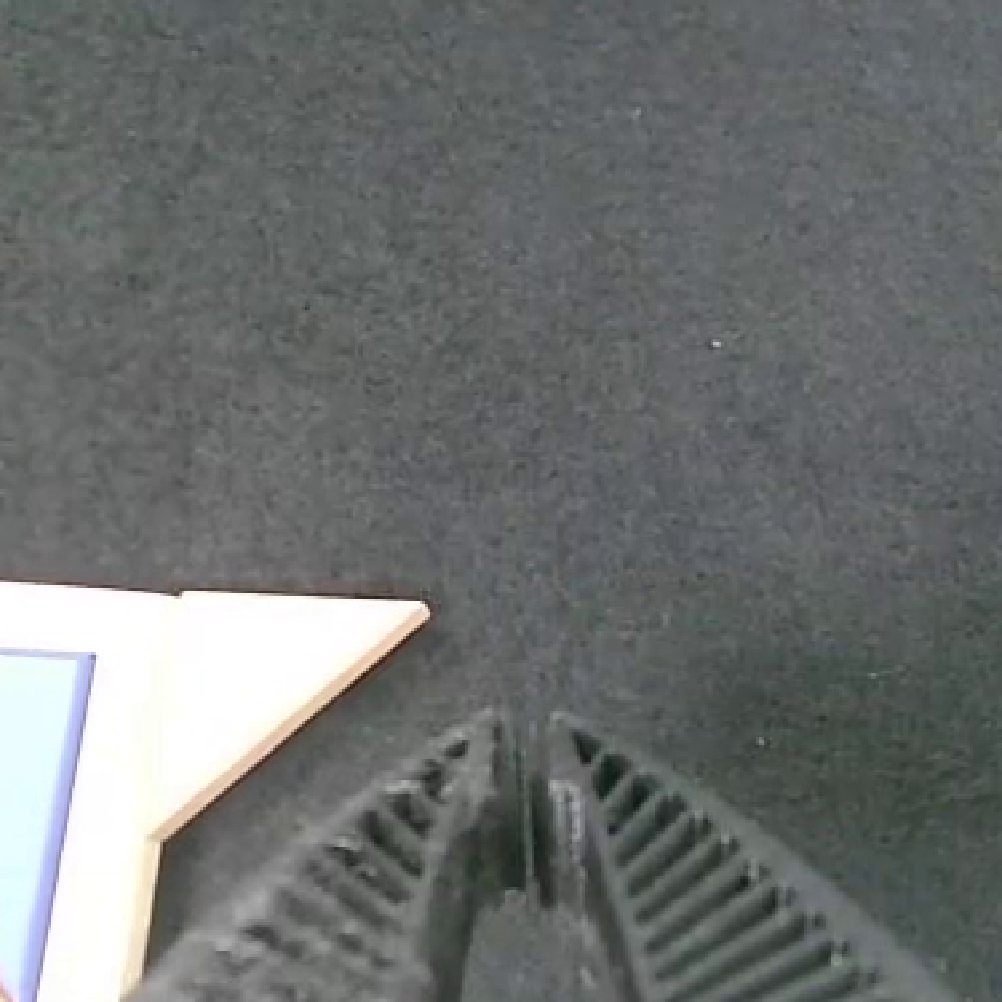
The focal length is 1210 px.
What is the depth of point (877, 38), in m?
0.22
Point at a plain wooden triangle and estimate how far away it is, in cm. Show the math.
Position in the image: (276, 669)
Endpoints: (182, 592), (295, 727)
Size in the image = sqrt((295 - 182)^2 + (727 - 592)^2) = 176 px
Real size: about 2.6 cm
Depth = focal length * real size / size in the image = 1210 * 2.6 / 176 = 17.9 cm
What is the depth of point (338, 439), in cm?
19.2
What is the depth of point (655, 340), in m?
0.20
